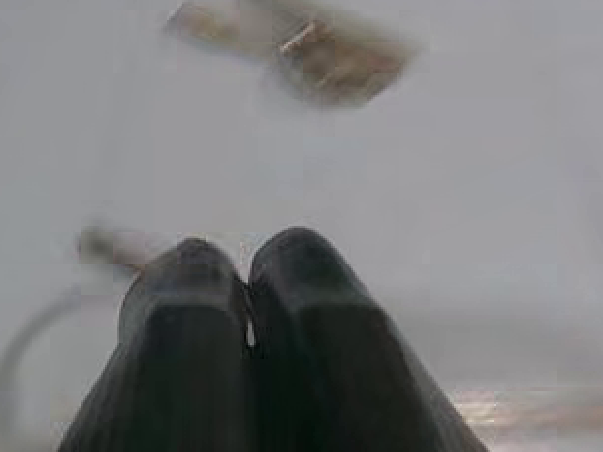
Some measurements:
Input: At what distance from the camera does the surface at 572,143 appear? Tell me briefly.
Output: Roughly 196 millimetres.
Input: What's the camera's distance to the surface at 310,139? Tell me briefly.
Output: Approximately 180 millimetres.
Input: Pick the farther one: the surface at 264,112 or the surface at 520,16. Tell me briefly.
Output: The surface at 520,16, it's more distant.
